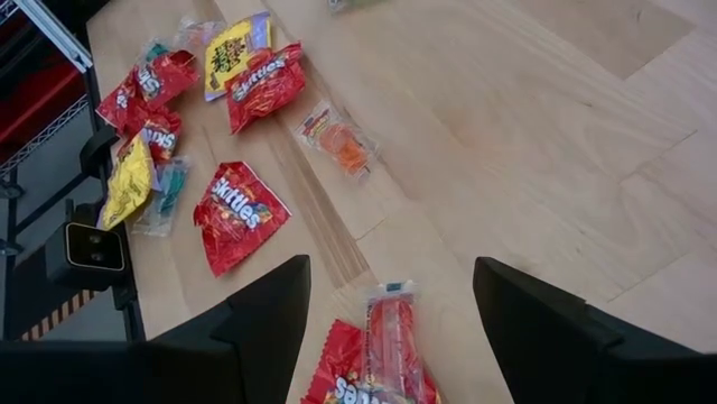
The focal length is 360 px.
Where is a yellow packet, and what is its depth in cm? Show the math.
Position in the image: (130, 183)
Opposite edges: (111, 228), (147, 144)
Size in the image = √((147 − 111)² + (228 − 144)²) = 91 px
Actual size ≈ 8.0 cm
Distance from the camera = focal length × actual size / size in the image = 360 × 8.0 / 91 = 31.6 cm
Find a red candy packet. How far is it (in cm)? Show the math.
Position in the image: (242, 213)
Opposite edges: (203, 241), (263, 183)
Size in the image = √((263 − 203)² + (241 − 183)²) = 83 px
Actual size ≈ 6.3 cm
Distance from the camera = focal length × actual size / size in the image = 360 × 6.3 / 83 = 27.3 cm
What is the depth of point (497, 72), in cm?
24.3
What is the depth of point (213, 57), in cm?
35.8
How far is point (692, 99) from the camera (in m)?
0.192
